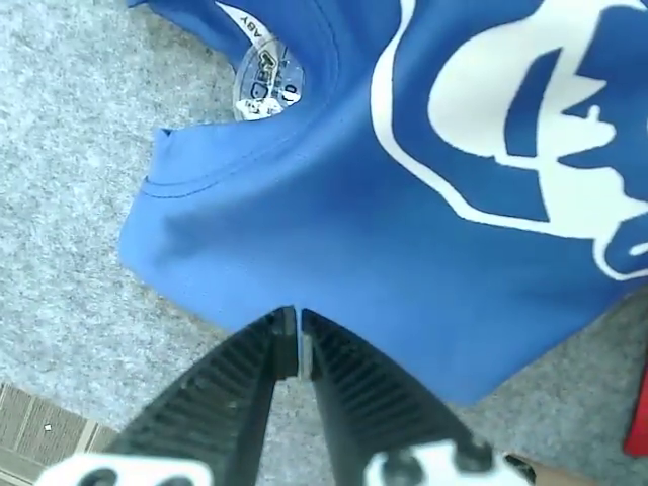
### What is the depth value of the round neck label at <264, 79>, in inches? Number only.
6.3

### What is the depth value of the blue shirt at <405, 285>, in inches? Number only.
6.3

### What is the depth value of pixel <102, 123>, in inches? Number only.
7.4

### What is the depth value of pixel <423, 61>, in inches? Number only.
4.4

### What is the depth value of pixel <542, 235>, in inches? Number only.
5.5

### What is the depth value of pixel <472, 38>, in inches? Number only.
4.3

